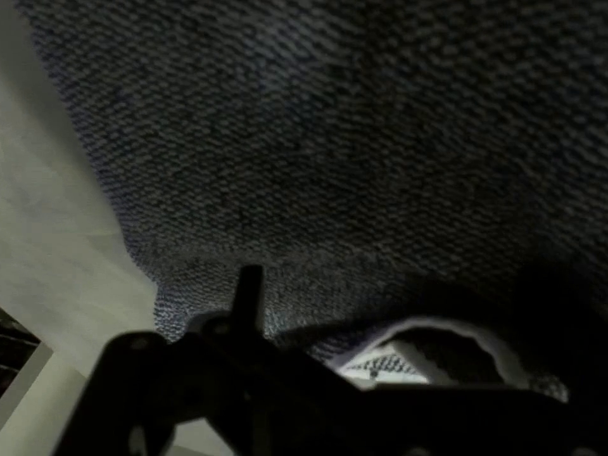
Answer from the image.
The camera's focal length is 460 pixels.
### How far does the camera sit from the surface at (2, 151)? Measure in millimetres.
About 234 millimetres.

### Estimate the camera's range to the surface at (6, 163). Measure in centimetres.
About 24.1 centimetres.

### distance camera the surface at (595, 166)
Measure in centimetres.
About 11.2 centimetres.

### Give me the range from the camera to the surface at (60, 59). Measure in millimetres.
About 146 millimetres.

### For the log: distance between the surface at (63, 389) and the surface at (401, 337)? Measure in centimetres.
About 303.7 centimetres.

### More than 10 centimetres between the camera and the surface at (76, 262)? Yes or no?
Yes.

